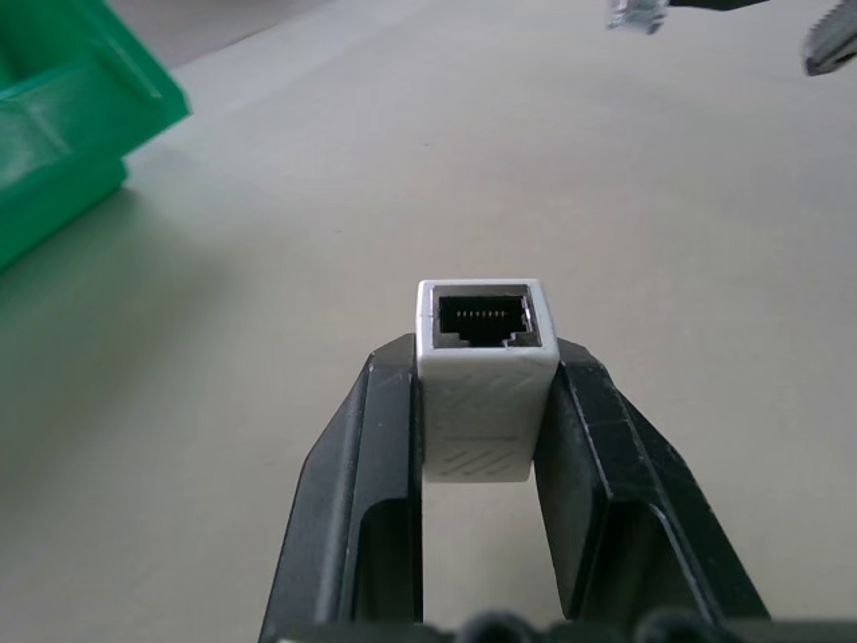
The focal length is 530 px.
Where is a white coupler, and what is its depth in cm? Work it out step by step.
Location: (485, 351)
Edge pixels: (421, 381), (551, 381)
Span in pixels = 551 − 421 = 130 px
Physical span ≈ 1.9 cm
Distance from the camera = focal length × physical span ÷ span in pixels = 530 × 1.9 ÷ 130 = 7.7 cm
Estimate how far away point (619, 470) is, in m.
0.06
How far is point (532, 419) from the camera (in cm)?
8.2
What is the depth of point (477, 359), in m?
0.07
